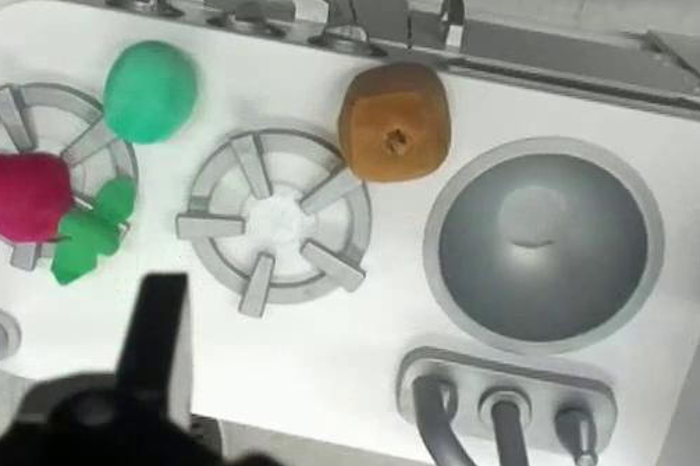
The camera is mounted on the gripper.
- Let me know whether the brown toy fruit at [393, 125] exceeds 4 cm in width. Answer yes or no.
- yes
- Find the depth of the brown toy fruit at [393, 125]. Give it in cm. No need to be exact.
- Close to 65 cm.
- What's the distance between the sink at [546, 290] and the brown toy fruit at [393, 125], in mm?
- 186 mm
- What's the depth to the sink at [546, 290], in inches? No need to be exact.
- Looks like 29 in.
